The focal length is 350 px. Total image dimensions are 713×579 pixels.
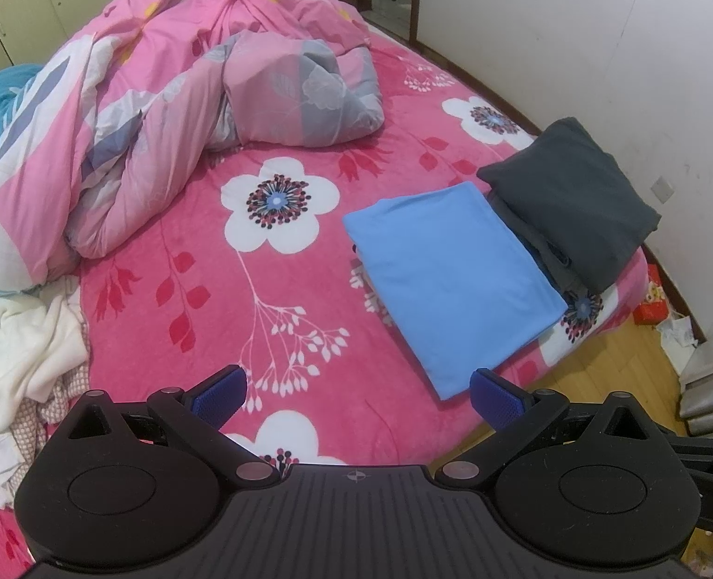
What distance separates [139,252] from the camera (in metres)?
0.626

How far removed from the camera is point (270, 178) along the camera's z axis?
687mm

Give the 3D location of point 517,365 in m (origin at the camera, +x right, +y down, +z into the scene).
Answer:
(0.255, 0.121, 0.502)

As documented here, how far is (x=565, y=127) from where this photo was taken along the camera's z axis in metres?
0.520

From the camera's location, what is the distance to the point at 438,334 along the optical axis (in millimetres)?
444

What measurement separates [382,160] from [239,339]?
1.514ft

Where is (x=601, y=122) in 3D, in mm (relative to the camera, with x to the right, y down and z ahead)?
(998, -681, 1036)

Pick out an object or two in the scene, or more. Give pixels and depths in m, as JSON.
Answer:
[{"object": "bed", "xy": [310, 308], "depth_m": 0.564}]

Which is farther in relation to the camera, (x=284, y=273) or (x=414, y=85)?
(x=414, y=85)

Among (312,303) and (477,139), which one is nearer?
(312,303)

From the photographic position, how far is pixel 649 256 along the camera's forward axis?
1096 millimetres

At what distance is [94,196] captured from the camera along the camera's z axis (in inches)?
21.43

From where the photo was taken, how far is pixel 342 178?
684 millimetres

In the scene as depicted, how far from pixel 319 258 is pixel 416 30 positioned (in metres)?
1.976

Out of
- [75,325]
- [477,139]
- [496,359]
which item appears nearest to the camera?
[496,359]

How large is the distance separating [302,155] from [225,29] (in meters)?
0.433

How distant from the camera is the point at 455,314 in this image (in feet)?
1.479

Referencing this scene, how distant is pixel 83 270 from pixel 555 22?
1804mm
